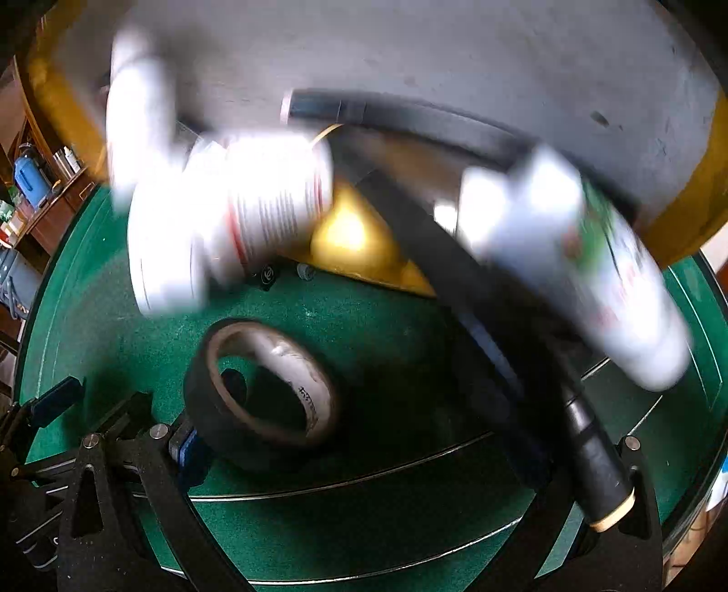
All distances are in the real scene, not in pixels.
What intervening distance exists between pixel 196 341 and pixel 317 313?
0.253ft

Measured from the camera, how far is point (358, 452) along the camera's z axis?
0.109 metres

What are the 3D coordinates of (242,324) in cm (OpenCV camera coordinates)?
(-5.0, 1.1, 11.1)

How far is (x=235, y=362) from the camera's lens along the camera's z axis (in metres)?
0.135

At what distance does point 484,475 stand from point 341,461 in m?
0.064

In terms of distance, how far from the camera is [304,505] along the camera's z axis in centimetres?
9.7

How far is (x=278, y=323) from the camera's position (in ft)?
0.483

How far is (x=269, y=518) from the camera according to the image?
0.093 m

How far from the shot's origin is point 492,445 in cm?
10.3

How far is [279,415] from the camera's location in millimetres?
119

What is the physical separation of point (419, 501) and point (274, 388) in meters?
0.085

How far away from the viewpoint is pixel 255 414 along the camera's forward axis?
12.0 centimetres

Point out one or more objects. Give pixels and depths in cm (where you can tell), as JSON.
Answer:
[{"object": "black tape roll", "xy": [264, 392], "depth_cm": 12.6}, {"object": "box", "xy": [410, 68]}, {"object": "white jar", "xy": [228, 214]}, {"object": "black cylinder", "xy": [592, 460]}, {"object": "white tube", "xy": [605, 269]}]

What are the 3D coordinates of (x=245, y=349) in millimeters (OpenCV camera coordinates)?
(-51, 23, 116)

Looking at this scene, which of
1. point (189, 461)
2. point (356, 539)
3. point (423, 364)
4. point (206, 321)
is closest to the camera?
point (189, 461)

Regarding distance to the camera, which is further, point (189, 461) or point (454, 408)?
point (454, 408)

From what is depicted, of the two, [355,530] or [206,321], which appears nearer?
[355,530]

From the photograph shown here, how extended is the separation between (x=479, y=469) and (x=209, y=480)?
0.129 metres
